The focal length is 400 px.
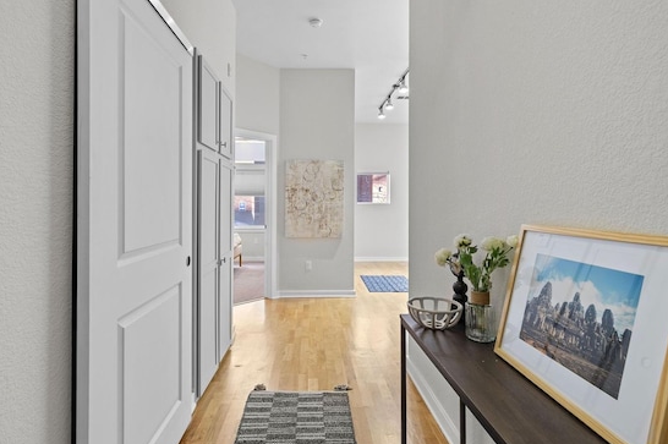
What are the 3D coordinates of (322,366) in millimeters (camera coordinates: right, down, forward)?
(-89, 1054, 2951)

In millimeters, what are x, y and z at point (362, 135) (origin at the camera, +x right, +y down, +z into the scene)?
(602, -1851, 8473)

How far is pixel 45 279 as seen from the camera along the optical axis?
1.03m

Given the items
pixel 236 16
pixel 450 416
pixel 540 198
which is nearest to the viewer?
pixel 540 198

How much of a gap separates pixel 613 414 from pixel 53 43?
1.58 m

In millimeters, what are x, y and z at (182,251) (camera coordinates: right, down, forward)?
(-739, 143, 1926)

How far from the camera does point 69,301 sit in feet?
3.74

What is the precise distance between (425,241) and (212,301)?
1.46m

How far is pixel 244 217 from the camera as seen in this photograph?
8886 millimetres

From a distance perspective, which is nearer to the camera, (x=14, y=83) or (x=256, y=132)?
(x=14, y=83)

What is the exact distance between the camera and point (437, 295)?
2.21m

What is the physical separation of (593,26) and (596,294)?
2.18 ft

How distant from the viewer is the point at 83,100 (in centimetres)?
111

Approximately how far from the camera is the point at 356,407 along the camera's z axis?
7.72ft

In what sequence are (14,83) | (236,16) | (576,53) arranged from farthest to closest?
1. (236,16)
2. (576,53)
3. (14,83)

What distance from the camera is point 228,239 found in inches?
122

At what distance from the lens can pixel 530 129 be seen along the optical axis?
1.32 metres

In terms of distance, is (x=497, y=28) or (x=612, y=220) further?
(x=497, y=28)

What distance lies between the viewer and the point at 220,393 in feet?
8.23

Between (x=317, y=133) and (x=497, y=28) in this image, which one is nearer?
(x=497, y=28)

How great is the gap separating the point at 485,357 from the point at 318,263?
398 centimetres

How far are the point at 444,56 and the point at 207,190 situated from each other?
5.17 feet

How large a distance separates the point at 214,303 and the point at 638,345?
2.44 m
